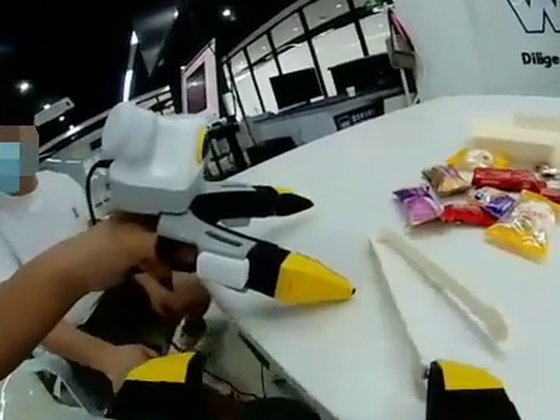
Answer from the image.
How far into the scene is the surface at column 414, row 348, counting from the camera? A rough figure will do. Answer in a sentence.
Answer: Looking through the camera, the surface at column 414, row 348 is about 5 inches away.
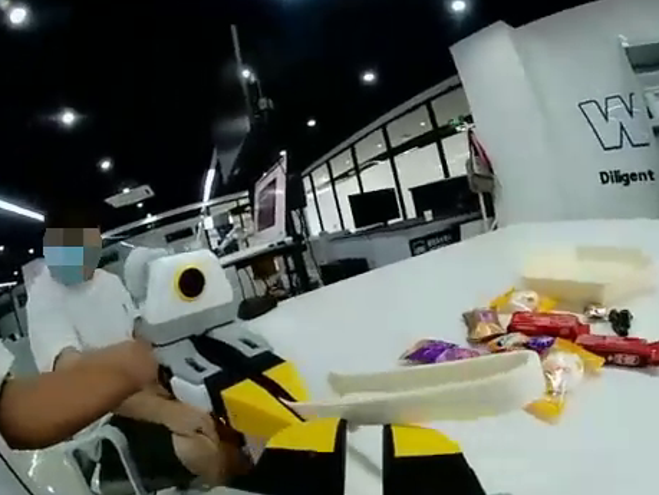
How far into the scene is the surface at column 496, row 221, counting from the camera? A rough figure will do. Answer in a sentence.
Answer: Looking through the camera, the surface at column 496, row 221 is about 99 inches away.
